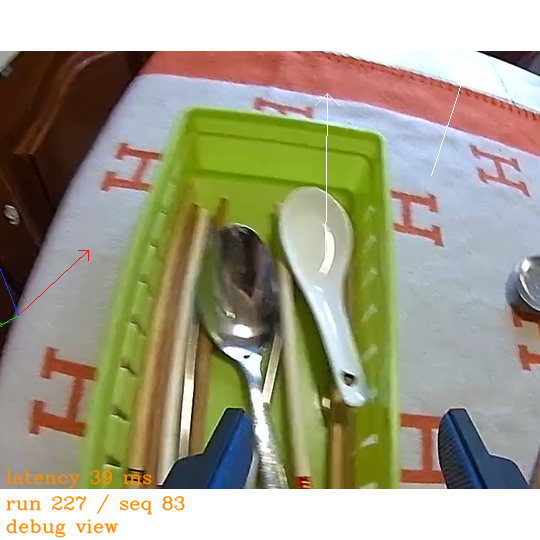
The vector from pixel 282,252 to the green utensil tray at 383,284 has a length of 6cm.
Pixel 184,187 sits 25cm from the camera.
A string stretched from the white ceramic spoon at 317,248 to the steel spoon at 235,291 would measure 5cm.
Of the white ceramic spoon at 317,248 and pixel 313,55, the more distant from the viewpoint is pixel 313,55.
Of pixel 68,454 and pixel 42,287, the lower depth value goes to pixel 68,454.
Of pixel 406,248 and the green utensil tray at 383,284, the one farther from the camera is pixel 406,248.
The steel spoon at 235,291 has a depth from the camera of 21cm.
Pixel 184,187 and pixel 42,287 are 10cm apart.
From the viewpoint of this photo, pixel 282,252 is 23cm away.
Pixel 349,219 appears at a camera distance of 26cm.
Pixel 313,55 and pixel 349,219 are 20cm apart.
